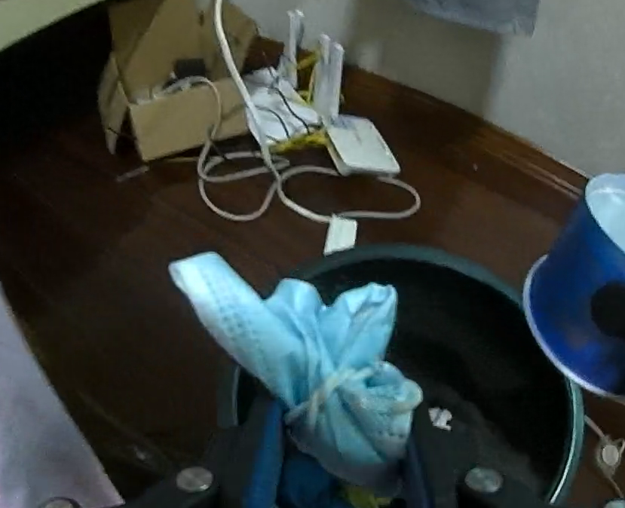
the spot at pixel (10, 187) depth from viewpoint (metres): 0.732
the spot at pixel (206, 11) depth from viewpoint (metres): 0.893
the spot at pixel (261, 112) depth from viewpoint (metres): 0.829
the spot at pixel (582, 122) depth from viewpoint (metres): 0.677
